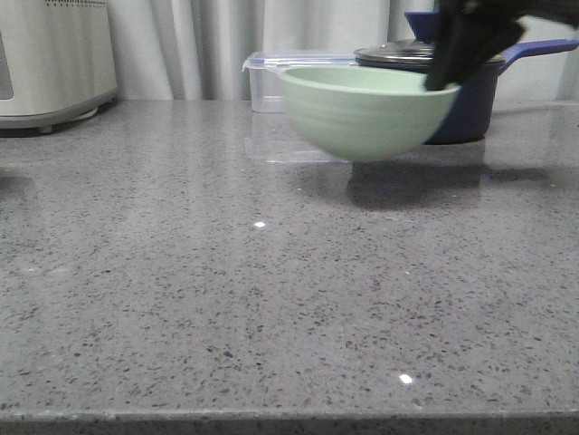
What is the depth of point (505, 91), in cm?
78.1
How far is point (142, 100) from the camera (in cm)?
74.9
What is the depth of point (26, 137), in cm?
54.9
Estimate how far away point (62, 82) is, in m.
0.530
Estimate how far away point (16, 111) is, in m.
0.500
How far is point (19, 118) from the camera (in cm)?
50.2
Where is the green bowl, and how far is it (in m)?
(376, 114), 0.284 m
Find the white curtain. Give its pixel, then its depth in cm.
(166, 50), 78.8 cm
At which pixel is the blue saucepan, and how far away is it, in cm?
(473, 116), 49.1 cm
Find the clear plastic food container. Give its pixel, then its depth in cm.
(262, 67), 61.6 cm
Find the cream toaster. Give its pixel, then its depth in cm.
(58, 66), 51.9 cm
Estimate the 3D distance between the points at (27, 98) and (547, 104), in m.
0.772
